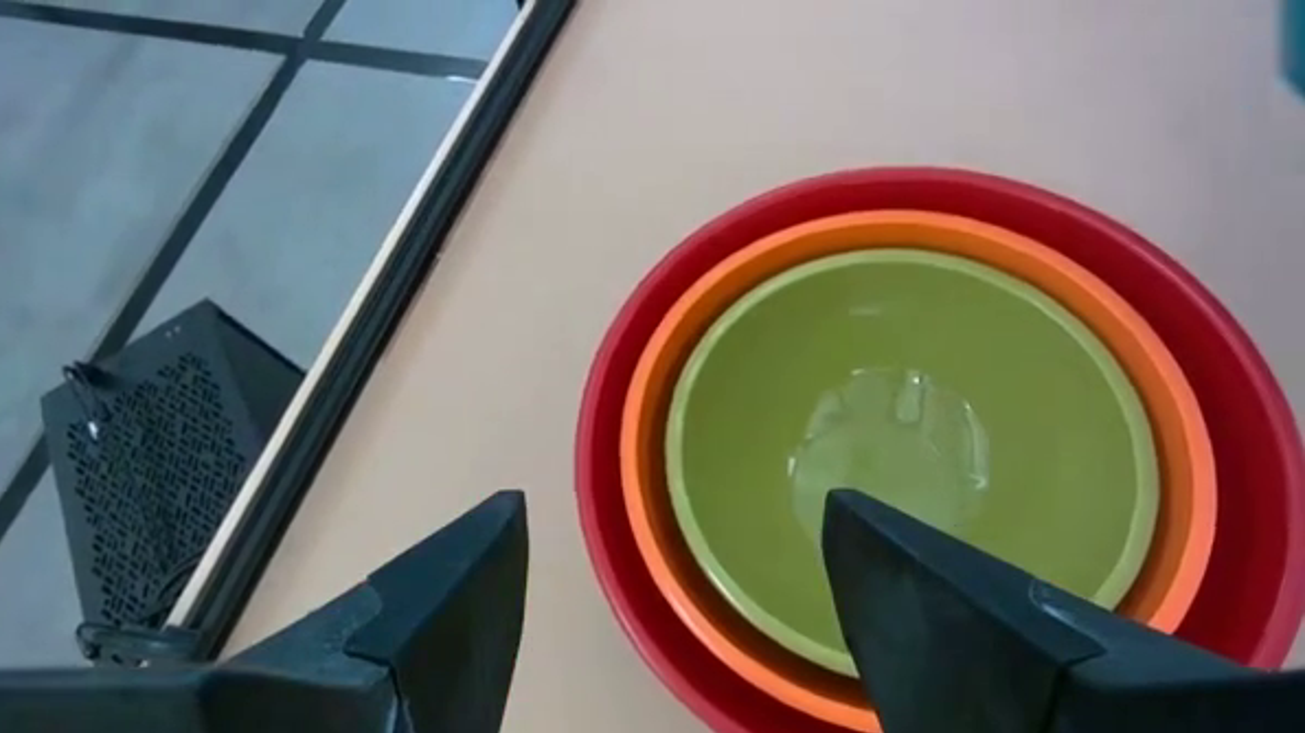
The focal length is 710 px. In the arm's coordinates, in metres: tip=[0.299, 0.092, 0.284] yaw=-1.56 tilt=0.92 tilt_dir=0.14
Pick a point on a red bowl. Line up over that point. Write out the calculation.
Red bowl: at (1249, 606)
Going straight down, the gripper lands at: (722, 707)
Offset right in the picture ≈ 0.183 m
Offset up in the picture ≈ 0.027 m
Picture right, in the arm's axes = (cos(yaw), sin(yaw)) = (cos(-1.56), sin(-1.56)) = (0.011, -1.000)
Picture up, in the arm's axes = (-sin(yaw), cos(yaw)) = (1.000, 0.011)
Move = offset right × picture right + offset up × picture up = 0.183 × (0.011, -1.000) + 0.027 × (1.000, 0.011) = (0.029, -0.183) m
Goal = tip + move = (0.299, 0.092) + (0.029, -0.183) = (0.328, -0.091) m
Distance to move = √(0.029² + (-0.183)²) = 0.185 m
Lined up to begin with (within 0.02 m)? 0.185 ≥ 0.02, so no
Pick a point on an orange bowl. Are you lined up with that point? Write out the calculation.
Orange bowl: at (806, 688)
Going straight down, the gripper lands at: (722, 707)
Offset right in the picture ≈ 0.030 m
Offset up in the picture ≈ 0.007 m
Picture right, in the arm's axes = (cos(yaw), sin(yaw)) = (cos(-1.56), sin(-1.56)) = (0.011, -1.000)
Picture up, in the arm's axes = (-sin(yaw), cos(yaw)) = (1.000, 0.011)
Move = offset right × picture right + offset up × picture up = 0.030 × (0.011, -1.000) + 0.007 × (1.000, 0.011) = (0.007, -0.030) m
Goal = tip + move = (0.299, 0.092) + (0.007, -0.030) = (0.306, 0.062) m
Distance to move = √(0.007² + (-0.030)²) = 0.031 m
Lined up (within 0.02 m)? 0.031 ≥ 0.02, so no
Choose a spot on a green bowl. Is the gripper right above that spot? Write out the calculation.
Green bowl: at (898, 376)
Going straight down, the gripper lands at: (722, 707)
Offset right in the picture ≈ 0.099 m
Offset up in the picture ≈ 0.156 m
Picture right, in the arm's axes = (cos(yaw), sin(yaw)) = (cos(-1.56), sin(-1.56)) = (0.011, -1.000)
Picture up, in the arm's axes = (-sin(yaw), cos(yaw)) = (1.000, 0.011)
Move = offset right × picture right + offset up × picture up = 0.099 × (0.011, -1.000) + 0.156 × (1.000, 0.011) = (0.157, -0.097) m
Goal = tip + move = (0.299, 0.092) + (0.157, -0.097) = (0.456, -0.005) m
Distance to move = √(0.157² + (-0.097)²) = 0.185 m
Lined up (within 0.02 m)? 0.185 ≥ 0.02, so no
